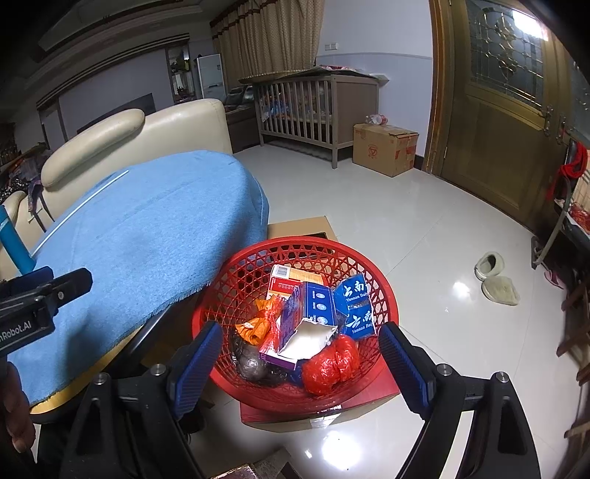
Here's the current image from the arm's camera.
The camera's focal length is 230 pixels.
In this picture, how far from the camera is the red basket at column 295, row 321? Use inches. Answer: 9.5 inches.
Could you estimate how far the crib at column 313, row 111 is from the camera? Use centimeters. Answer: 164.9 centimeters.
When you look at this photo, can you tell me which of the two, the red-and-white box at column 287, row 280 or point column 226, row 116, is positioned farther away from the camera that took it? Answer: Point column 226, row 116.
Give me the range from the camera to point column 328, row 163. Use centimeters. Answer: 194.5 centimeters.
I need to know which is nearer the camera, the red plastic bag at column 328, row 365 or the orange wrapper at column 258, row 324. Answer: The red plastic bag.
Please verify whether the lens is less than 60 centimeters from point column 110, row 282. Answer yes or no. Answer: Yes.
